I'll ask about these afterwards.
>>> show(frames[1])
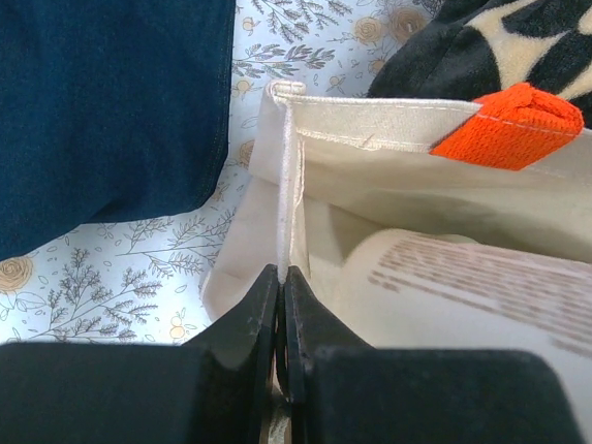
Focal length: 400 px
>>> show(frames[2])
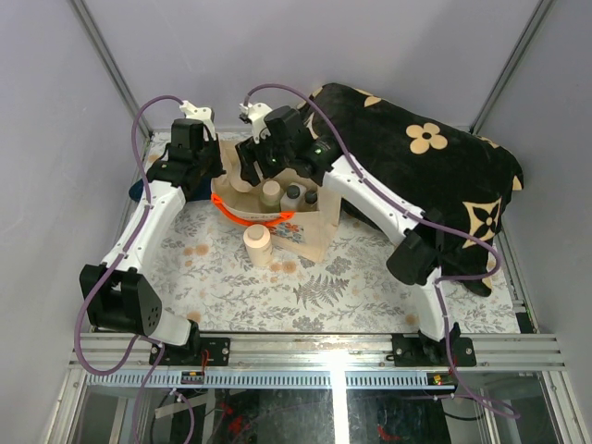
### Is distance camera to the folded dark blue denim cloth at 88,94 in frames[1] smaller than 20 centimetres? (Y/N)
N

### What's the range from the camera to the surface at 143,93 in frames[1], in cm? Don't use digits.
Thirty centimetres

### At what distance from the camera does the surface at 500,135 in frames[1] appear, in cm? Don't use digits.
Fourteen centimetres

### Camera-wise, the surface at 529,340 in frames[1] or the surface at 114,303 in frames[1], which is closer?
The surface at 529,340 in frames[1]

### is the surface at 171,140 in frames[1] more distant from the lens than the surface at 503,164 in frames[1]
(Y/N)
Y

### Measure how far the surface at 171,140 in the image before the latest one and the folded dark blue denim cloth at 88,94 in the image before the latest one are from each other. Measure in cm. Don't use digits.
Seven centimetres

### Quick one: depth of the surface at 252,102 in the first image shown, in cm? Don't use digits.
Thirty-eight centimetres

